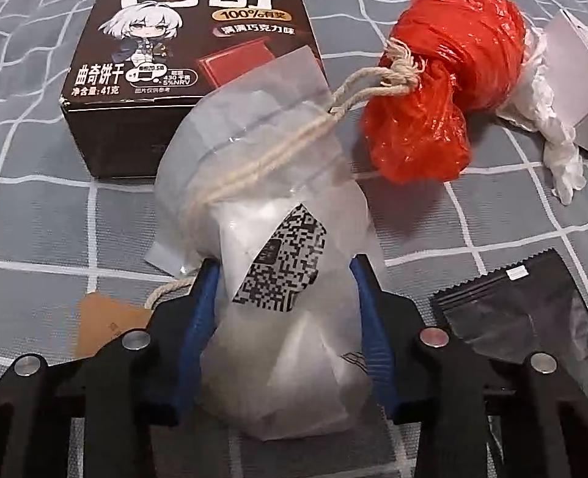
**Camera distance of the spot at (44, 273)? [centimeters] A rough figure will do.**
11 centimeters.

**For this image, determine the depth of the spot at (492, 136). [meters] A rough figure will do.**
0.16 meters.

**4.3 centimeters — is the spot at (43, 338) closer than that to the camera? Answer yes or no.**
No.

